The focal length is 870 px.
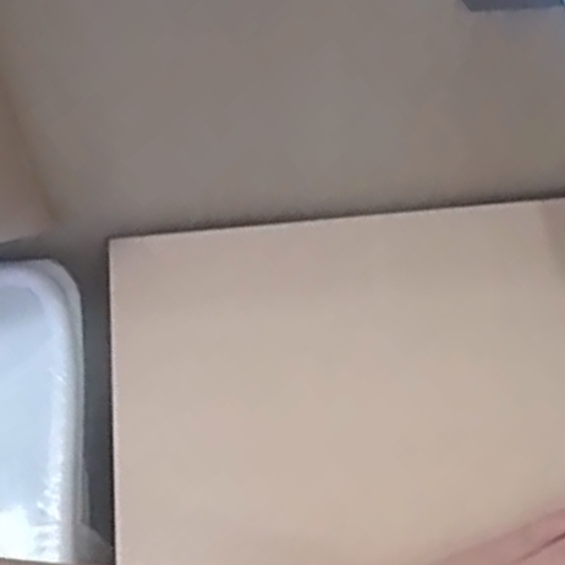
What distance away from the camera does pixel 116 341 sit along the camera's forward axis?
1.611ft

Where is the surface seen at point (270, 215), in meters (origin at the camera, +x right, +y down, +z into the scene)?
(-0.007, -0.041, 0.534)

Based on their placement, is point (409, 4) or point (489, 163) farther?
point (489, 163)

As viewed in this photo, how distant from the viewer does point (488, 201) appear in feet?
1.784

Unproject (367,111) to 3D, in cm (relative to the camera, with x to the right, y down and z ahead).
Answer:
(4.8, -9.6, 48.3)

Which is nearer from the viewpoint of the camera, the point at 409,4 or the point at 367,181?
the point at 409,4

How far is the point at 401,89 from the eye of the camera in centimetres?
47.3

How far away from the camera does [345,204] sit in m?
0.536

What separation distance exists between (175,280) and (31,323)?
8.7 cm

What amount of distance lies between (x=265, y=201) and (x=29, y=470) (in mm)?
203

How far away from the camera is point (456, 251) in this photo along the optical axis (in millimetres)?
523

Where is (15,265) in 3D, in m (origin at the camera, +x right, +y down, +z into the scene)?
(-0.157, -0.010, 0.515)

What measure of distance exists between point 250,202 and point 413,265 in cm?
10.6

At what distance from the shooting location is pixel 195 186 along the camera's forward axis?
0.509 m

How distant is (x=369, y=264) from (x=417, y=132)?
3.24 inches

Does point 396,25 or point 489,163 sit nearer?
point 396,25

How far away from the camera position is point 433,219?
537mm

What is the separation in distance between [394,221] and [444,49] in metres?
0.119

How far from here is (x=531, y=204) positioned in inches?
21.49

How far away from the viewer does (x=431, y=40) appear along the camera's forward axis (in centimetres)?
44.9

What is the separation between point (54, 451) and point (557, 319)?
295mm
